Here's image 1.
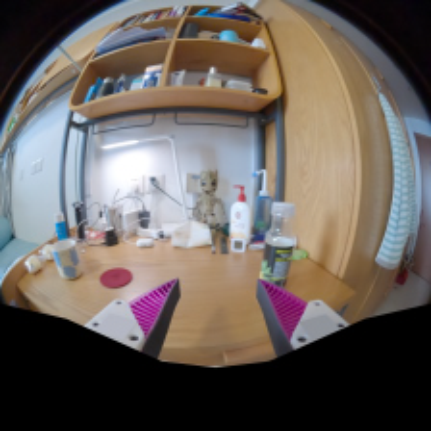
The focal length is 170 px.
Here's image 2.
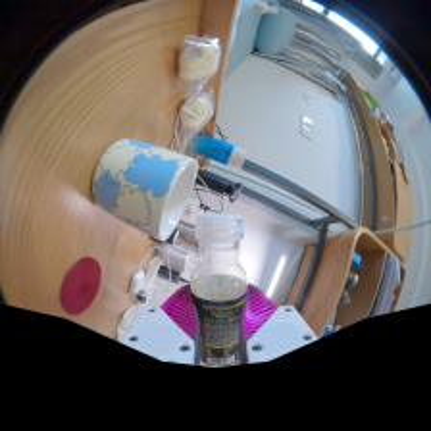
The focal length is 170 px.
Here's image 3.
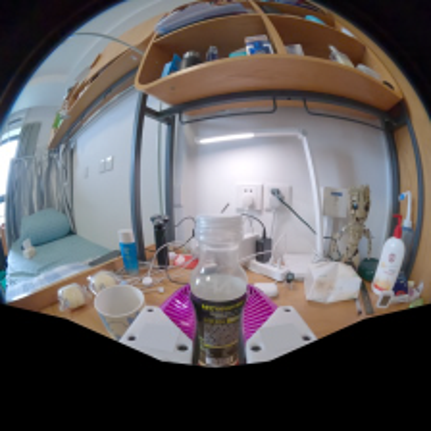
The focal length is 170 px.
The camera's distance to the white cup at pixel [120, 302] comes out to 22 centimetres.
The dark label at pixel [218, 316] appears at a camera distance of 10 centimetres.
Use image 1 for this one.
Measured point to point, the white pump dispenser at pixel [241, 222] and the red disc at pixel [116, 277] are 41 centimetres apart.
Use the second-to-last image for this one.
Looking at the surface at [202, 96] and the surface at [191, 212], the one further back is the surface at [191, 212].
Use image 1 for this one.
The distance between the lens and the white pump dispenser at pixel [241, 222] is 54 centimetres.
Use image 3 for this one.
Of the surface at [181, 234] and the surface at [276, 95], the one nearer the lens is the surface at [276, 95].
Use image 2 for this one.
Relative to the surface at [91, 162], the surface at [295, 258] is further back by 50 centimetres.
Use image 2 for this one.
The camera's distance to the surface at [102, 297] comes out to 20 centimetres.
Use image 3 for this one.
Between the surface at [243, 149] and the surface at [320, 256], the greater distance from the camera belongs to the surface at [243, 149].
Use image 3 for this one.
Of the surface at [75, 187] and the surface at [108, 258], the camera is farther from the surface at [75, 187].
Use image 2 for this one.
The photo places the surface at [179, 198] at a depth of 19 centimetres.
